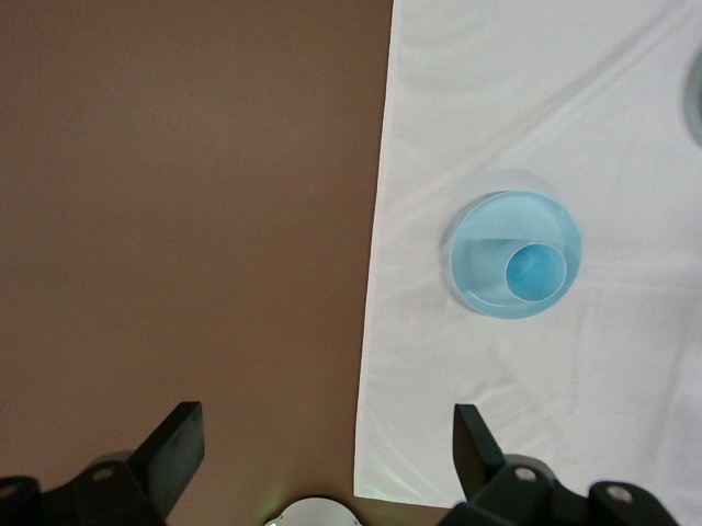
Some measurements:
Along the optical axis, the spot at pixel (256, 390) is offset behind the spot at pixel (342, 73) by 0.11 m.
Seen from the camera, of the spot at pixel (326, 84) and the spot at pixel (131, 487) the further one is the spot at pixel (326, 84).
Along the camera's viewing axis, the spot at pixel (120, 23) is 0.55 m out.
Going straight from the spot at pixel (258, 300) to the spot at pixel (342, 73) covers 0.34 m.
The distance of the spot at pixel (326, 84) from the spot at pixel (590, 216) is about 0.41 m.
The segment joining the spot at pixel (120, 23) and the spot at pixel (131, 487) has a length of 0.64 m.
